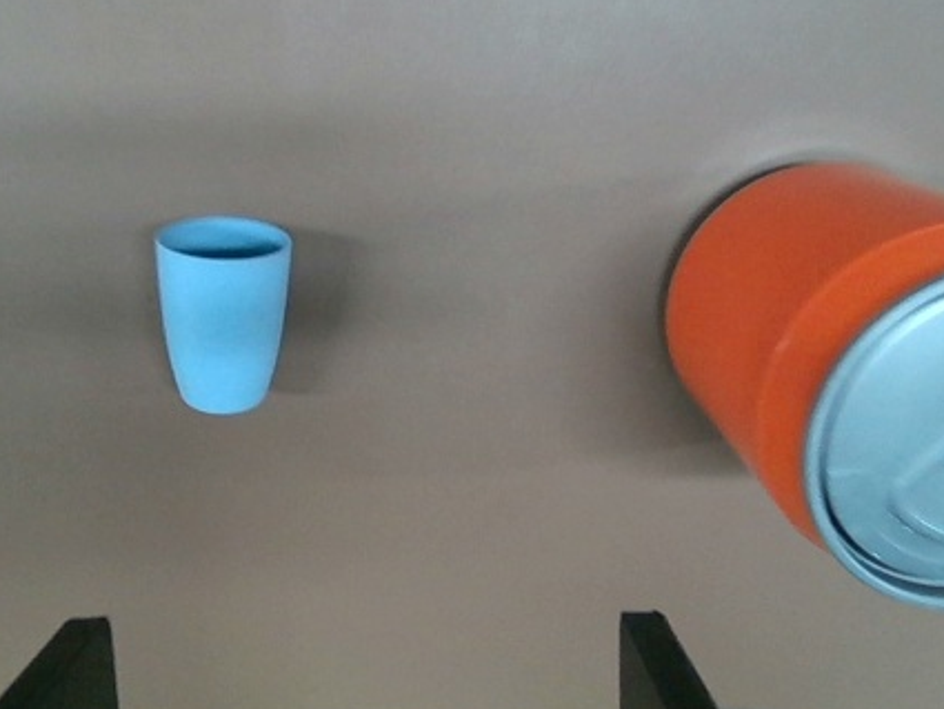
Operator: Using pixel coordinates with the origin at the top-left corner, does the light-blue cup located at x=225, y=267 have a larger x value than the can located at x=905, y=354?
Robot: no
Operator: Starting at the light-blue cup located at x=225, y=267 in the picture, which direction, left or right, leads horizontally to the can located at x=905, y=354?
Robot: right
